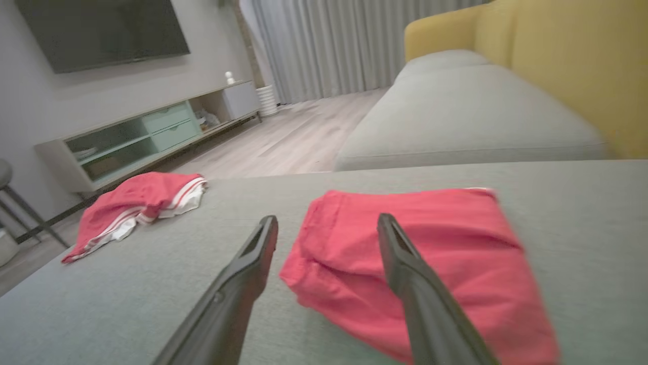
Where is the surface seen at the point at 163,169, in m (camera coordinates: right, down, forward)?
(-1.429, -0.295, 2.186)

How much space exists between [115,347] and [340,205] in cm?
24.2

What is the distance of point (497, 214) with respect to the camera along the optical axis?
19.3 centimetres

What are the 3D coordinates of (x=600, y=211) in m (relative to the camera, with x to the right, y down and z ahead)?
(0.255, 0.008, 0.218)

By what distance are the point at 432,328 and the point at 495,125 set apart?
0.586 m

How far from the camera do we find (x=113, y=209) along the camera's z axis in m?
0.416

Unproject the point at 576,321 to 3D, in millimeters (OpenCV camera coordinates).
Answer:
(158, 74, 147)

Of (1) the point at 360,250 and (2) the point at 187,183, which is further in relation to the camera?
(2) the point at 187,183

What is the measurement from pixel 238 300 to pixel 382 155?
1.749 ft

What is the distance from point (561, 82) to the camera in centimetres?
68.9

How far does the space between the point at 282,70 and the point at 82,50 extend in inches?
100.56

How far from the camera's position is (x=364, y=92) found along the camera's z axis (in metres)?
3.423

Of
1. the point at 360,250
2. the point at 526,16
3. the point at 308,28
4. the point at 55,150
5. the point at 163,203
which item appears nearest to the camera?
the point at 360,250

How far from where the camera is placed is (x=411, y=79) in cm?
118.6

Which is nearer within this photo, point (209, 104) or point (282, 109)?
point (209, 104)

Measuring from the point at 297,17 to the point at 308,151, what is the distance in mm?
2682

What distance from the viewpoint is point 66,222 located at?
1.620 metres

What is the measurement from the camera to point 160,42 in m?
2.199

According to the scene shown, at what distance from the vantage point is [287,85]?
3.886 meters

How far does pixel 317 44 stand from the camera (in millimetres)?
3440

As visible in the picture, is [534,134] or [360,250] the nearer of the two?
[360,250]

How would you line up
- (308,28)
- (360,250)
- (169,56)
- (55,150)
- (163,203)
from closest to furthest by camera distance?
(360,250) < (163,203) < (55,150) < (169,56) < (308,28)

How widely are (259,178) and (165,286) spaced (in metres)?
0.276
